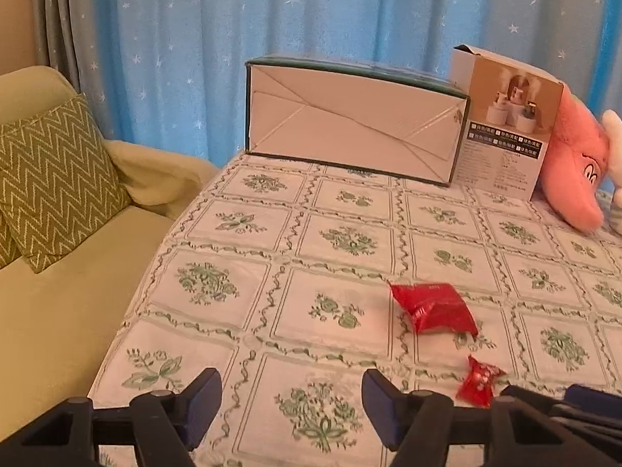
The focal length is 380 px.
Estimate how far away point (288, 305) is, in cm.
28.5
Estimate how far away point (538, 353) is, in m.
0.259
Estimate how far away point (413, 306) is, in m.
0.257
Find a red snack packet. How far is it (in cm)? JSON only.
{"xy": [431, 304], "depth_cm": 25.5}
